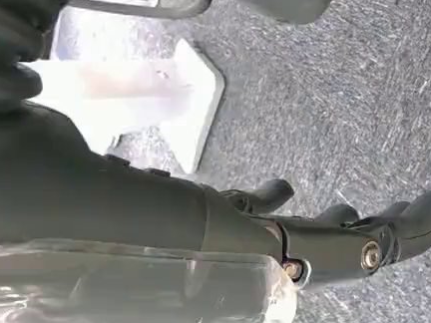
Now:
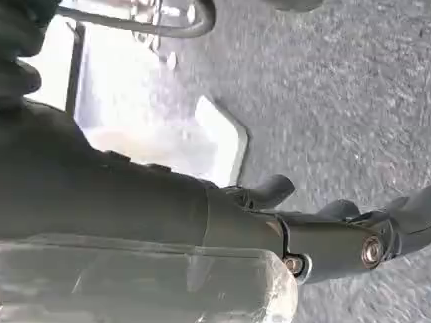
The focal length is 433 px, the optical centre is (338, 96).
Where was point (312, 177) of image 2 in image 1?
[282, 129]
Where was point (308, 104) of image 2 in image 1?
[284, 57]
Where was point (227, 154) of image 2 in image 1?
[203, 97]
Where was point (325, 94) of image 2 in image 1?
[301, 50]
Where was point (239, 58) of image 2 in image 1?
[222, 4]
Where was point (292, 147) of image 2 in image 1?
[266, 97]
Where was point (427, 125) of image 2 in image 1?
[392, 90]
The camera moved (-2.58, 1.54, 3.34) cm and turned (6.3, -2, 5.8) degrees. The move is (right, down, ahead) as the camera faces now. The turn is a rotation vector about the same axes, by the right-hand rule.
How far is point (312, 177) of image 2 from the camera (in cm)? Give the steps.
In image 1: (282, 129)
Lens distortion: small
With the camera's turn undone = (282, 129) rotated by (-6.3, 2, -5.8) degrees = (303, 182)
Parallax in x = 303 - 312 = -9 px, too small to triangulate
Depth: about 101.9 cm
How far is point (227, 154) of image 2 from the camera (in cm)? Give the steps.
In image 1: (203, 97)
Lens distortion: small
With the camera's turn undone = (203, 97) rotated by (-6.3, 2, -5.8) degrees = (222, 157)
Parallax in x = 222 - 227 = -5 px, too small to triangulate
Depth: about 128.5 cm
